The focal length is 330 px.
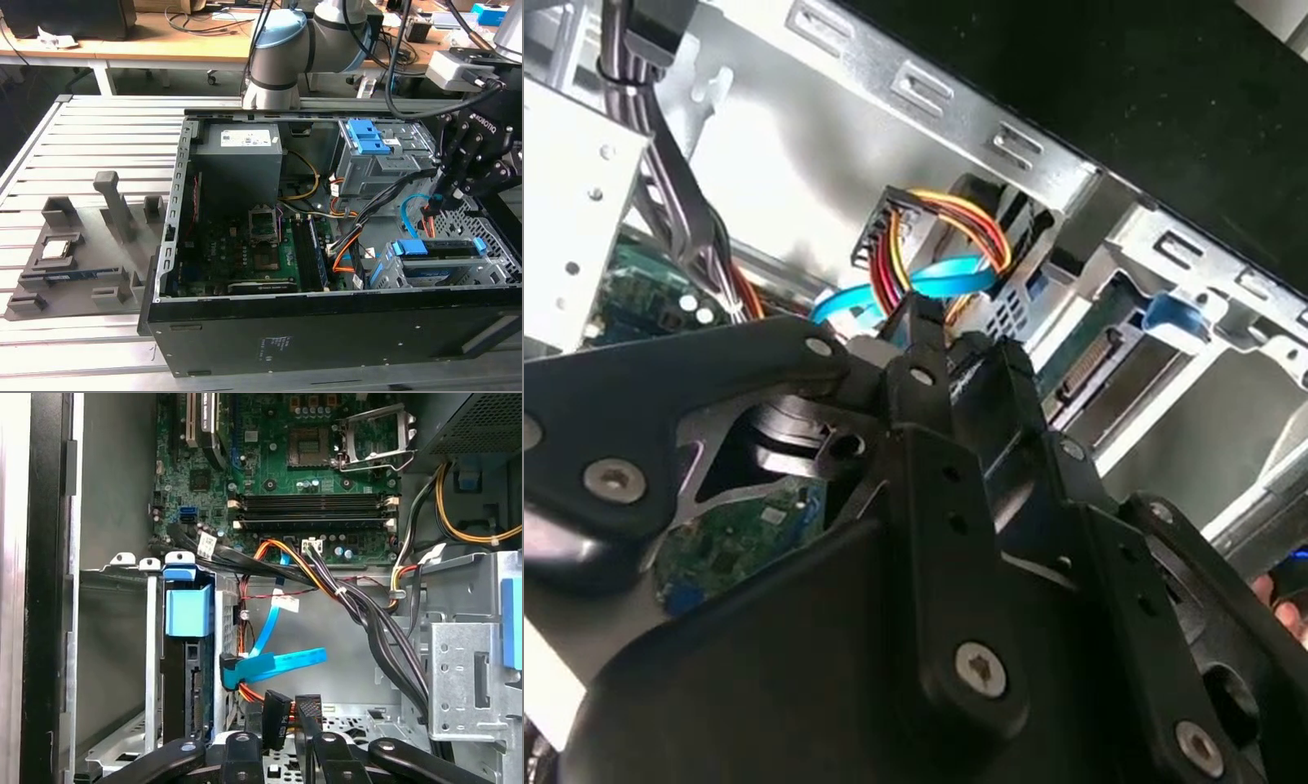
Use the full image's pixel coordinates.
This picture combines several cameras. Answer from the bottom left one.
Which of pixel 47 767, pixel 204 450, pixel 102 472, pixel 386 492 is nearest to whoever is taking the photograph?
pixel 47 767

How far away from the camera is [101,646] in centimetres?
24.3

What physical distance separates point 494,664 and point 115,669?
0.257 meters

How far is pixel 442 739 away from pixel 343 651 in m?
0.166

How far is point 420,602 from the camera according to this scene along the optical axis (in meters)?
0.252

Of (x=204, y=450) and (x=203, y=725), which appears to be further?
(x=204, y=450)

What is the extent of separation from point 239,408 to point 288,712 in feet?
0.999

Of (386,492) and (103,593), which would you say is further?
(386,492)

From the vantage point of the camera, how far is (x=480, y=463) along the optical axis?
300 mm

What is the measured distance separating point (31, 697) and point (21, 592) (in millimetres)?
58

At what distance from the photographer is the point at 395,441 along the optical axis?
30.2 centimetres

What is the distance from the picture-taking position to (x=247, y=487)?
12.74 inches

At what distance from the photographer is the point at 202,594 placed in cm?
18.3

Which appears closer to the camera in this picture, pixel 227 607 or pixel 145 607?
pixel 227 607

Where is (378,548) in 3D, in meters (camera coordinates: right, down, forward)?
(0.116, -0.042, 0.312)

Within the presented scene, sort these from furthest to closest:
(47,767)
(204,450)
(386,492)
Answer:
(386,492) > (204,450) > (47,767)

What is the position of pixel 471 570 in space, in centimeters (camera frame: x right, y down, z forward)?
(12.5, -1.3, 18.8)

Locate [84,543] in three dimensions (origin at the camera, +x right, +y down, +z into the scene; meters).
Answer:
(-0.117, -0.032, 0.215)

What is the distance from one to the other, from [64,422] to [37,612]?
0.347 feet

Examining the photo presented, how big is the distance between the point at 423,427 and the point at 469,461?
61 millimetres

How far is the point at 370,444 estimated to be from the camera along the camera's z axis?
312 millimetres

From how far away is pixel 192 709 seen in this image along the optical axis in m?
0.187

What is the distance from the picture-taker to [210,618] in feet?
0.646
